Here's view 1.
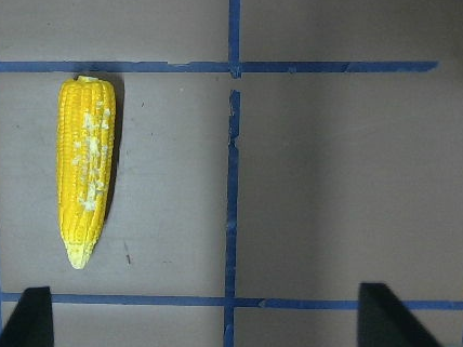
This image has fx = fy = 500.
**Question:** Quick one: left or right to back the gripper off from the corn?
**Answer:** right

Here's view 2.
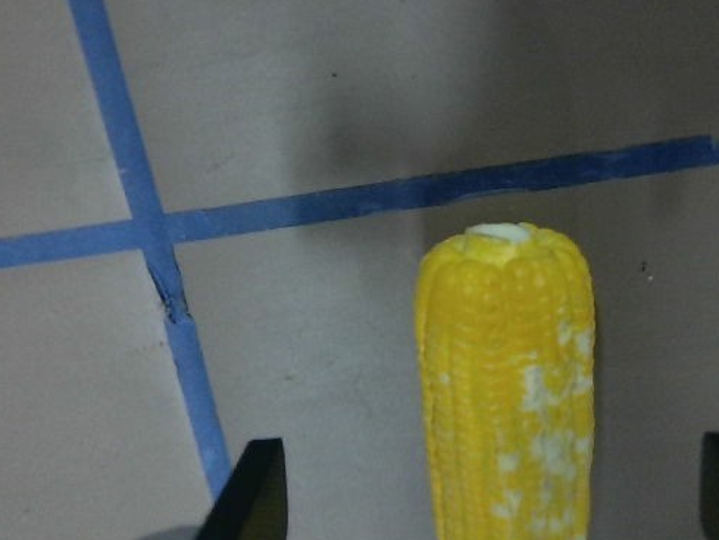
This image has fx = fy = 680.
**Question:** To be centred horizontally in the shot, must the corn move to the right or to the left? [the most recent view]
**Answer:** left

